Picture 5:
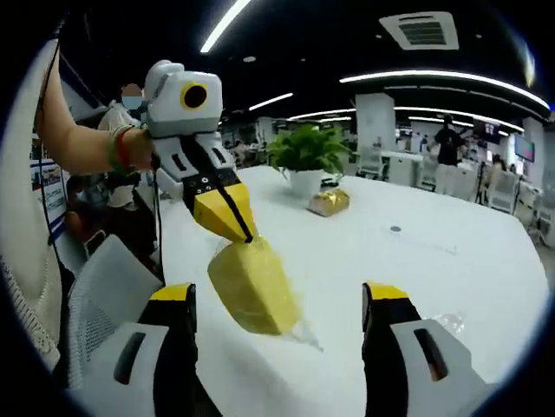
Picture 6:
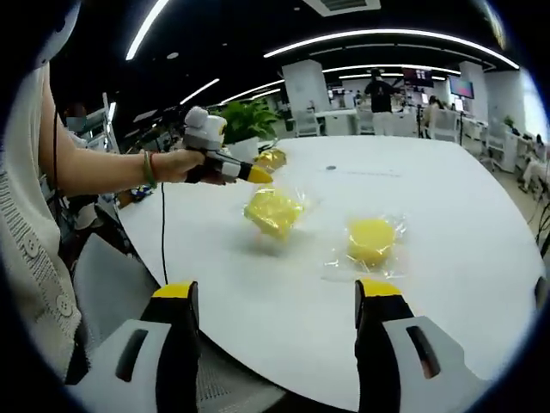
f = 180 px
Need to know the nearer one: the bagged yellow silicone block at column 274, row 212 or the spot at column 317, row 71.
the bagged yellow silicone block at column 274, row 212
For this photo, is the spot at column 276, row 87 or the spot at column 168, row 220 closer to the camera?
the spot at column 168, row 220
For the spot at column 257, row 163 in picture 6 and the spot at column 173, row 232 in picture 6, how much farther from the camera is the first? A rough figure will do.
about 23cm
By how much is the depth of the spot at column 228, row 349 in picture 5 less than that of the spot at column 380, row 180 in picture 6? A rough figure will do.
26cm
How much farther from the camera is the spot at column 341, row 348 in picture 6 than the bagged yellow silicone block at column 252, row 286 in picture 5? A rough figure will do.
2cm
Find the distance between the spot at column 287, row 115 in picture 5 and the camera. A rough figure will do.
about 551cm
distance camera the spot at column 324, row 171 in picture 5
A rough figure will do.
about 76cm
